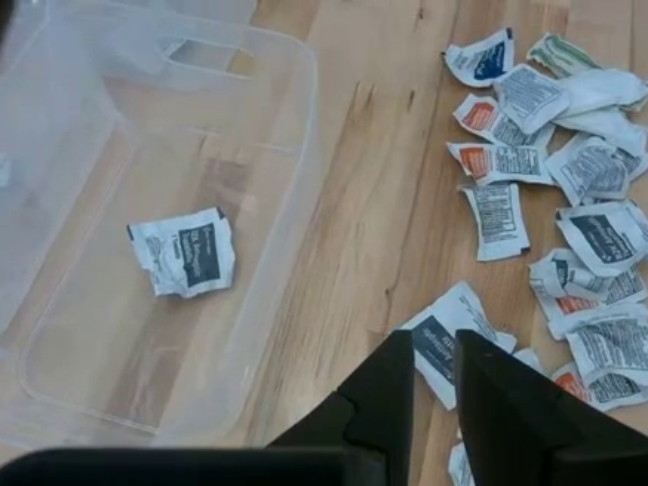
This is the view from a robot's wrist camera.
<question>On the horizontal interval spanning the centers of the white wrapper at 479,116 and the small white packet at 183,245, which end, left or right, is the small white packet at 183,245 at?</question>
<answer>left</answer>
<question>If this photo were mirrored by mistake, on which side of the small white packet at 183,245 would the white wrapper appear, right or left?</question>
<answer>left</answer>
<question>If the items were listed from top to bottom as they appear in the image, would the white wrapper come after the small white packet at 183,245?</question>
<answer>no</answer>
